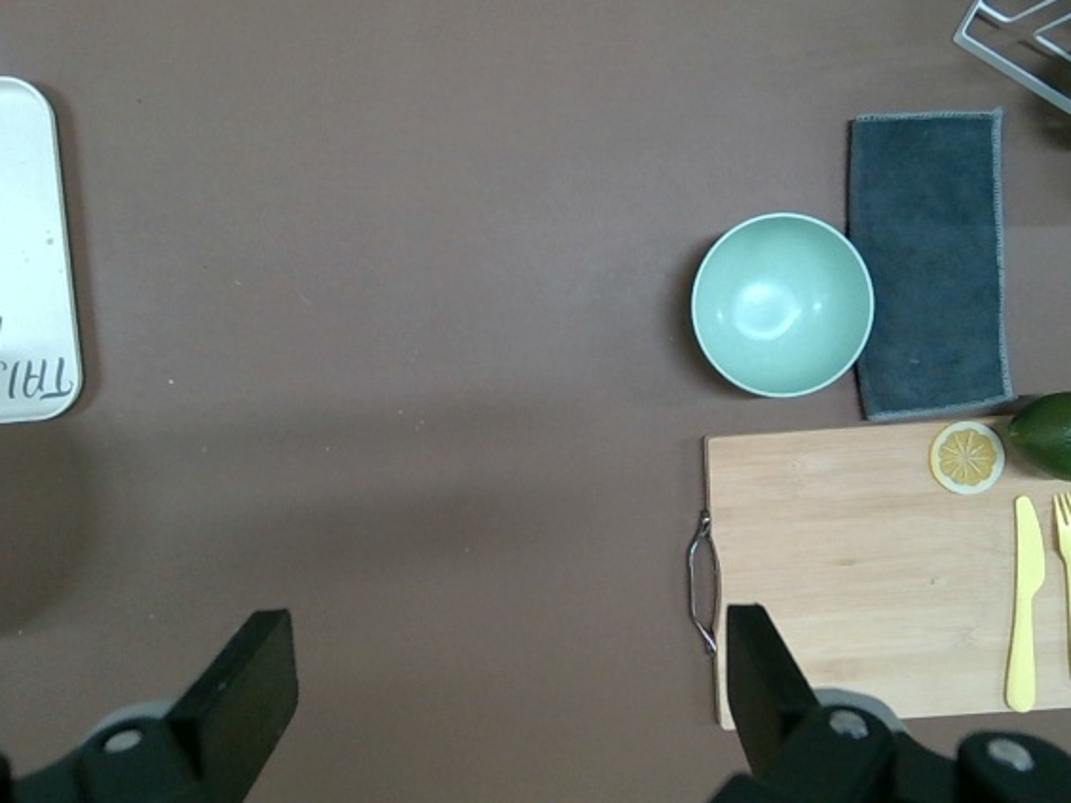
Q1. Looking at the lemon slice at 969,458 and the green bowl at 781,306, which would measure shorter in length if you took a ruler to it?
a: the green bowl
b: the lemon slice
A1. b

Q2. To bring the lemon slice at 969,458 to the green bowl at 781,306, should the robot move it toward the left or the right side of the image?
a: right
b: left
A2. b

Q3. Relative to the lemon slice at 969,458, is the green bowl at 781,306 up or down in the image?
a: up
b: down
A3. a

